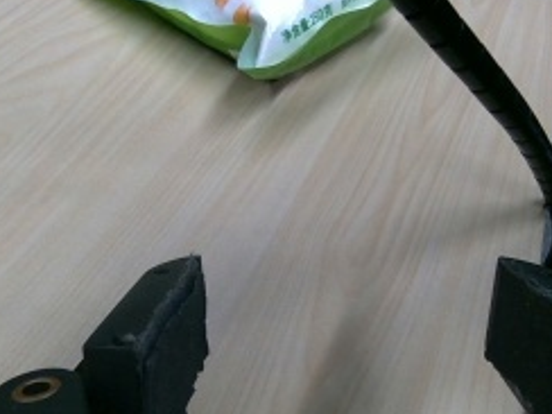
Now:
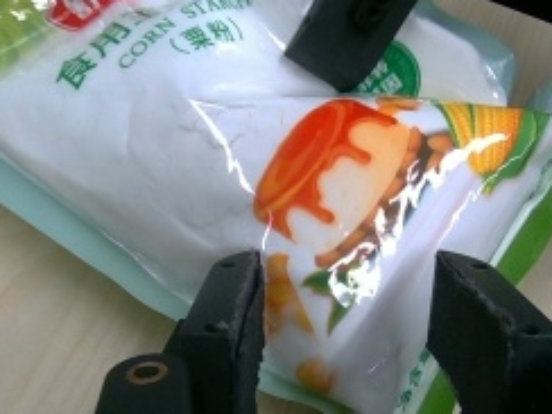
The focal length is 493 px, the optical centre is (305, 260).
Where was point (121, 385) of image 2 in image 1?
on the gripper
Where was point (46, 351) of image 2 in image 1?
[101, 74]
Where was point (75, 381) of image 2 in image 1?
[118, 86]
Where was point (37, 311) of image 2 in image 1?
[94, 59]
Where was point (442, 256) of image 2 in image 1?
on the gripper
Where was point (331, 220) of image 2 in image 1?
out of view
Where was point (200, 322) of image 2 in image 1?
on the gripper
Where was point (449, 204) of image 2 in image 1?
out of view
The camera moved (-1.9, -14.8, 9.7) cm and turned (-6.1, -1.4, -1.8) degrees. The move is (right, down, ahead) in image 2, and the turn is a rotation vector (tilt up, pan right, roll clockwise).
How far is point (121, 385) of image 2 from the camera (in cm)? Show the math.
In image 1: it moves with the camera, so can't triangulate
Estimated depth ~ 6.5 cm
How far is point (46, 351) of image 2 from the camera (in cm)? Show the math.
In image 1: (101, 74)
Lens distortion: small
Corrected for the turn = (101, 74) rotated by (6.1, 1.4, 1.8) degrees = (113, 7)
Parallax in y = 7 - 351 = -344 px
Pixels from centre = 7 - 260 = -253 px
Depth = (focal length * move down - pixels from centre * move ahead) / parallax = (493 * (-14.8) - (-253) * 9.7) / (-344) = (-7296.4 - (-2454.1)) / (-344) = -4842.3 / (-344) = 14.1 cm
